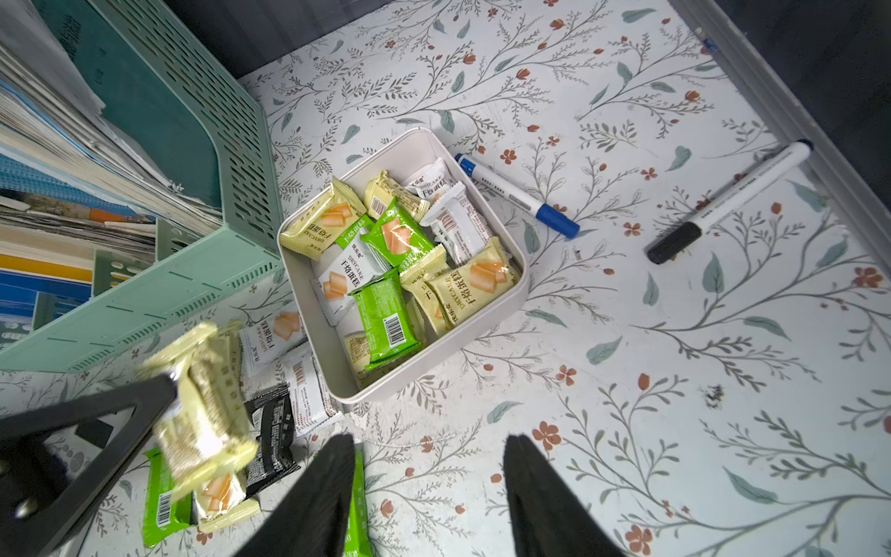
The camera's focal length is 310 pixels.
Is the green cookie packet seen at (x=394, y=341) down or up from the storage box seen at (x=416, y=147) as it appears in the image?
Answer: down
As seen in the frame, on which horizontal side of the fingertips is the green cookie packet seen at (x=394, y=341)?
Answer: left
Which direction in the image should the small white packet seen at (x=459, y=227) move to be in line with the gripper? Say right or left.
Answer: left
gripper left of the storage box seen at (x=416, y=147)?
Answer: No
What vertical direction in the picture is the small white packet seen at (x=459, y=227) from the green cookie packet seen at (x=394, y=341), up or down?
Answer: up
